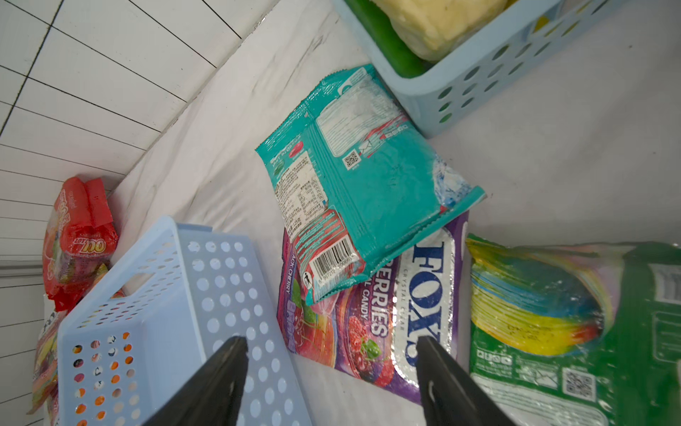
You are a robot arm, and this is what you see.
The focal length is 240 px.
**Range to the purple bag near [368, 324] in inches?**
The camera is 6.6 inches from the purple bag near [368, 324].

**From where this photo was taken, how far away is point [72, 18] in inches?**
Looks like 10.4 inches.

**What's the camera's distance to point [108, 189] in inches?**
Maybe 18.7 inches.

